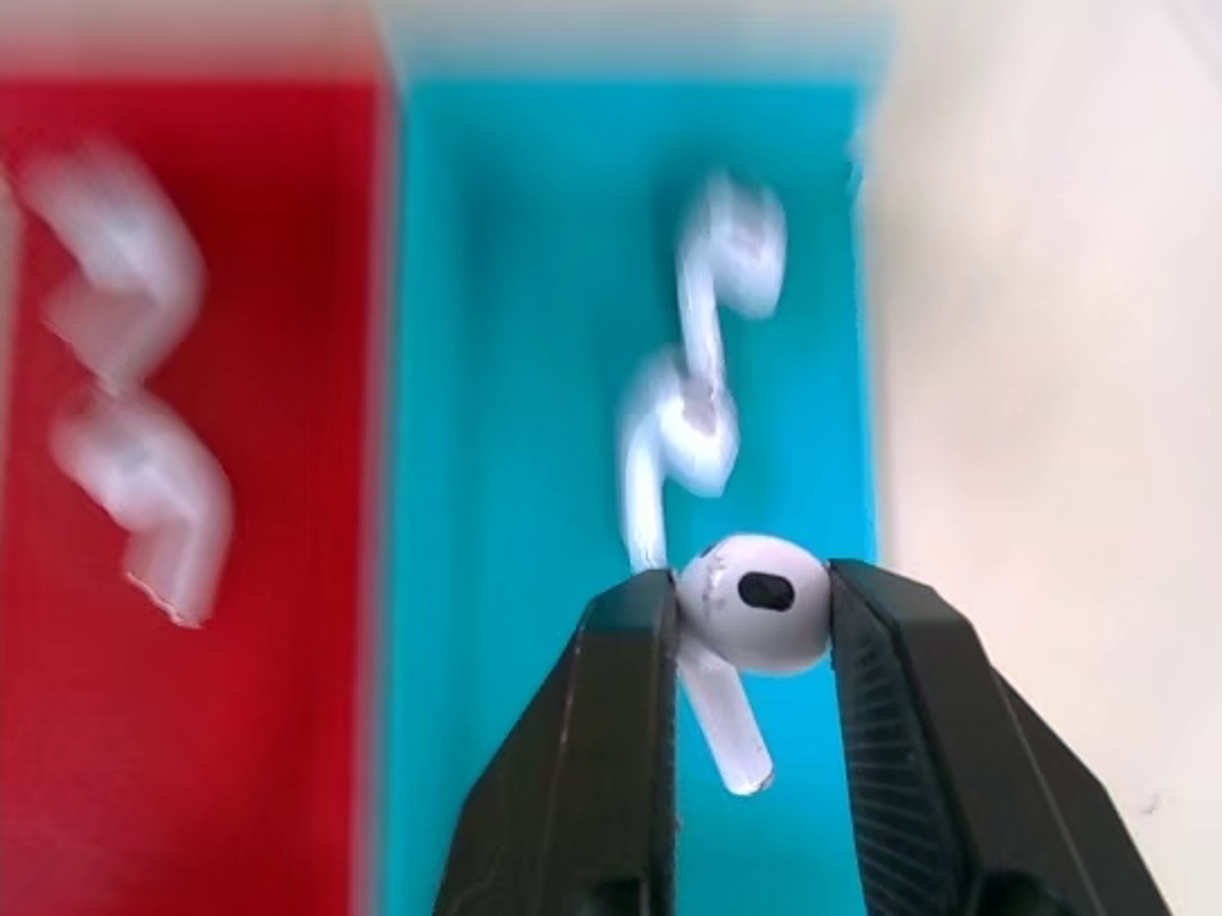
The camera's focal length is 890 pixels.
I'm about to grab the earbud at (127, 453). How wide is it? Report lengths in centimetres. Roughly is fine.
2 centimetres.

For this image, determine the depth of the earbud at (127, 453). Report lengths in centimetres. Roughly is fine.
19 centimetres.

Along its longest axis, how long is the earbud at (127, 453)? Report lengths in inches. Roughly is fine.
2 inches.

